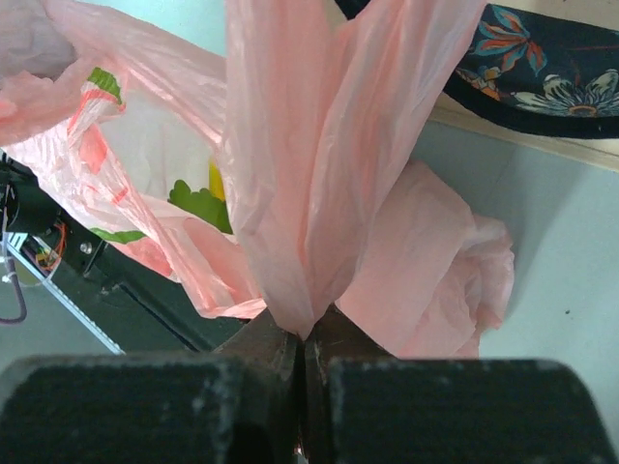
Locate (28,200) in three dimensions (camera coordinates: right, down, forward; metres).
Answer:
(-0.316, -0.035, 0.459)

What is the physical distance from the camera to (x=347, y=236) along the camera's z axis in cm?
10.2

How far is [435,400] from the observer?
0.033 meters

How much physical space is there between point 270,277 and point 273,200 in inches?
0.71

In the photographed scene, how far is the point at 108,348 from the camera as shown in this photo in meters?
0.485

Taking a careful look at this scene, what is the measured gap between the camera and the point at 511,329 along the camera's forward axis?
0.356m

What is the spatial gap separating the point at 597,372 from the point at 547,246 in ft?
0.350

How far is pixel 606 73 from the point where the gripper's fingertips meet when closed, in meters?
0.225

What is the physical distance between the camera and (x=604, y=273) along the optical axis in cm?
33.7

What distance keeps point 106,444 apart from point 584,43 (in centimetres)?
28.4

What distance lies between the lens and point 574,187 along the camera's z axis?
1.142 ft

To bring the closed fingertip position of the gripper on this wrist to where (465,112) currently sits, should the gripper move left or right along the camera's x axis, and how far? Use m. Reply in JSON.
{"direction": "right", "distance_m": 0.141}

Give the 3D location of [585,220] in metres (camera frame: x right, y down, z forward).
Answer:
(0.228, -0.009, 0.344)

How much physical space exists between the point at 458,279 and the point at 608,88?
0.507ft

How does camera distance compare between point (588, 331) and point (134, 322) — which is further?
point (134, 322)

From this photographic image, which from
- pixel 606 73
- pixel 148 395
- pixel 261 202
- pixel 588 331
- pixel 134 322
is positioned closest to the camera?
pixel 148 395

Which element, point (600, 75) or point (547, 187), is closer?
point (600, 75)

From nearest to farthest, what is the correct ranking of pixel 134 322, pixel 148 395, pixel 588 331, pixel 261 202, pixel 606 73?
pixel 148 395 → pixel 261 202 → pixel 606 73 → pixel 588 331 → pixel 134 322

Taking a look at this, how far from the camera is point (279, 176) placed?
0.323ft

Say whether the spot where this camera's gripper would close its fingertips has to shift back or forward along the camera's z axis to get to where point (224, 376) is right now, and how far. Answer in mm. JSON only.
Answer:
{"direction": "back", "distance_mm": 115}

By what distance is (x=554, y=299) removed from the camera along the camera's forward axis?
1.139 feet

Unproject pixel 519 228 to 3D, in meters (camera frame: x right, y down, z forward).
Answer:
(0.181, -0.003, 0.359)

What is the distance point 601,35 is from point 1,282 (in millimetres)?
675

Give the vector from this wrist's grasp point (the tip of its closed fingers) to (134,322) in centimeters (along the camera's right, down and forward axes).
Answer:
(-19.8, 8.6, 32.2)

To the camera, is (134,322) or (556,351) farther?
(134,322)

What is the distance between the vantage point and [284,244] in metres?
0.098

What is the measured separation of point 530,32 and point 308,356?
24.5cm
